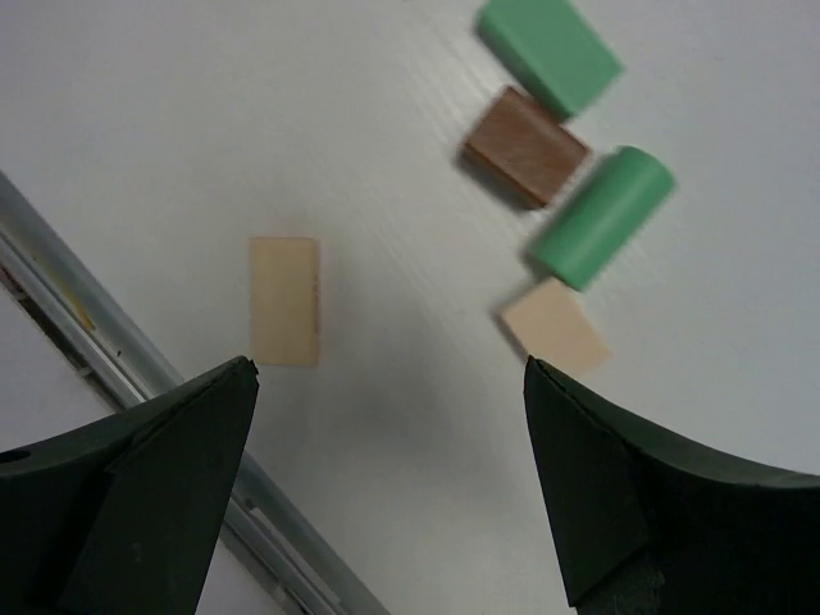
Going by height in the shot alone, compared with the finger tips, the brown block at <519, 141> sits higher.
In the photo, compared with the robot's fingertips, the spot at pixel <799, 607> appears lower.
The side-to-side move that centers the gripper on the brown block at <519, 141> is 5.0 centimeters to the right.
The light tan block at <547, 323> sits 10.0 centimeters from the gripper's fingertips.
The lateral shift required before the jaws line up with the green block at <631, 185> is 9.7 centimeters to the right.
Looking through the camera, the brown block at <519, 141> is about 20.3 centimeters away.
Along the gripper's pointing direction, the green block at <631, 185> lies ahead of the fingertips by 9.1 centimeters.
